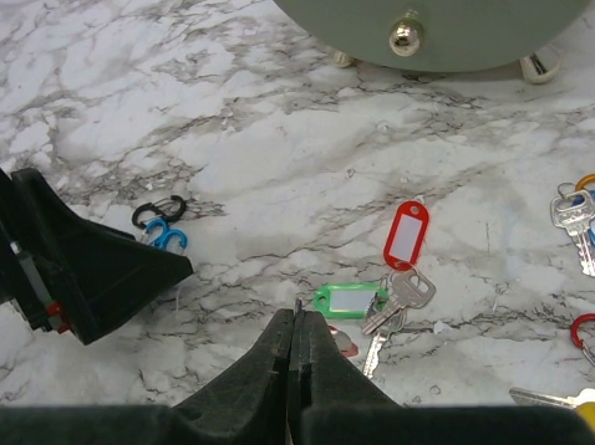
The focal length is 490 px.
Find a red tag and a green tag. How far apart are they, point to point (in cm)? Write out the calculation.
Red tag: pixel (410, 225), depth ≈ 32.0 cm
Green tag: pixel (344, 300), depth ≈ 31.7 cm
Difference in the image plane ≈ 6.5 cm
Depth difference = 32.0 - 31.7 = 0.3 cm
Total distance = sqrt(difference in the image plane^2 + depth difference^2) = sqrt(6.5^2 + 0.3^2) = 6.5 cm
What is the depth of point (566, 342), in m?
0.26
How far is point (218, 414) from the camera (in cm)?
7.2
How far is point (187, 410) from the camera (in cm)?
7.4
